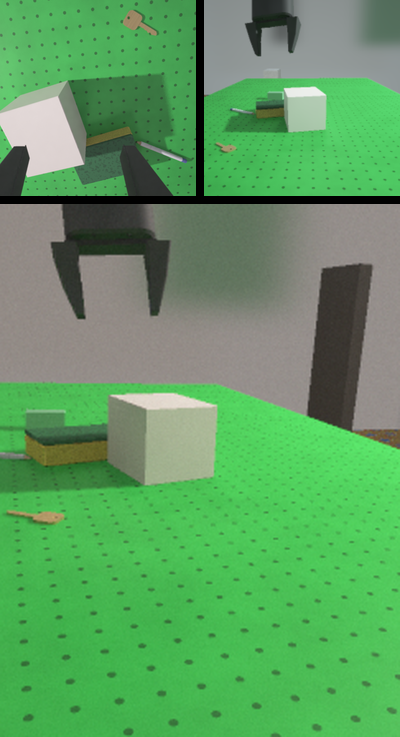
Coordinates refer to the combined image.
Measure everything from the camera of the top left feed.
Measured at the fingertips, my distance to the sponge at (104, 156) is 18.6cm.
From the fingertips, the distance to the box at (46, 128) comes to 10.8cm.
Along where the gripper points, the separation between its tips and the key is 18.8cm.
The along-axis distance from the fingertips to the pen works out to 10.7cm.
